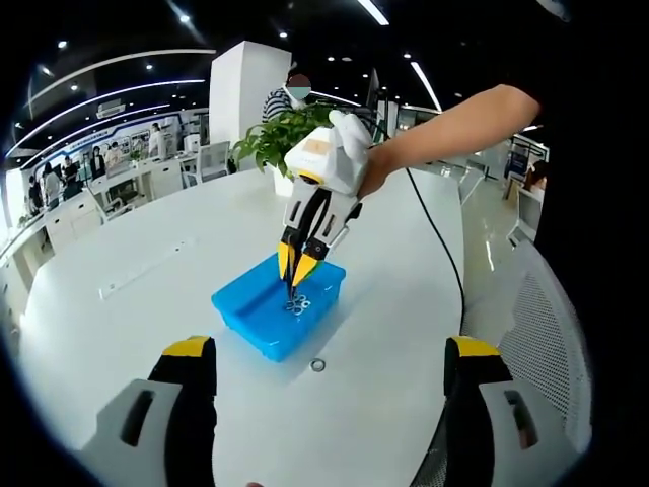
Please determine whether the point at (375, 364) is closer to the camera than the point at (171, 286).
Yes
How far away from the viewer does the point at (253, 260) sit? (in inches)
About 16.6 in from the camera.
The point at (285, 222) is how far from the camera? (in inches)
About 10.4 in.
Determine the distance from the point at (438, 228) to the point at (253, 260). (in inches)
Looks like 21.0 in.
